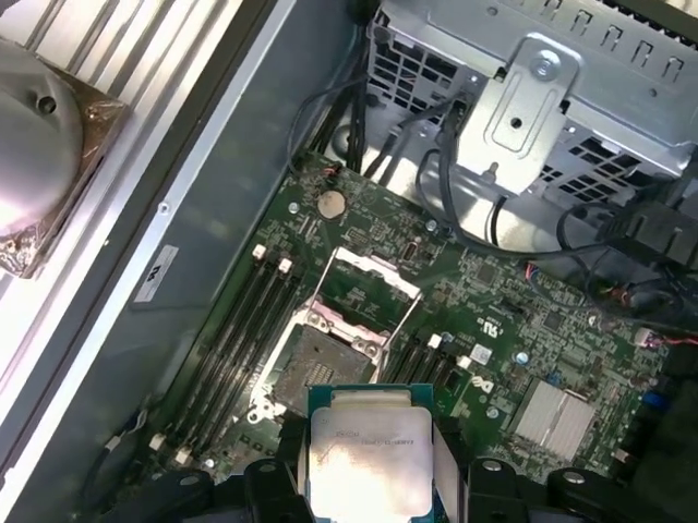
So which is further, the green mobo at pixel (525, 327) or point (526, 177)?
The green mobo at pixel (525, 327).

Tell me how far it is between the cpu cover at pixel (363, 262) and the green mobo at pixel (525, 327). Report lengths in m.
Approx. 0.125 m.

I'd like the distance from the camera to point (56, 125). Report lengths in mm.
Approx. 310 mm.

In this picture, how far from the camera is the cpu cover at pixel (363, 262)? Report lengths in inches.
Approx. 12.1 in.

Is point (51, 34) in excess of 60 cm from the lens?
No.

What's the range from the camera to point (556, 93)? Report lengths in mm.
Approx. 237 mm.

